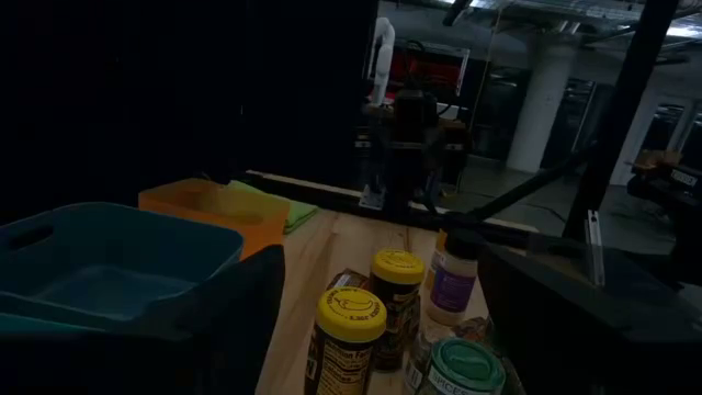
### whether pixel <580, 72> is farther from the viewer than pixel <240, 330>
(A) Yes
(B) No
A

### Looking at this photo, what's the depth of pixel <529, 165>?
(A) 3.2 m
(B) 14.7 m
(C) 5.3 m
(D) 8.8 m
C

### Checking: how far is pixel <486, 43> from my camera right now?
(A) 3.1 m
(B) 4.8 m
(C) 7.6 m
B

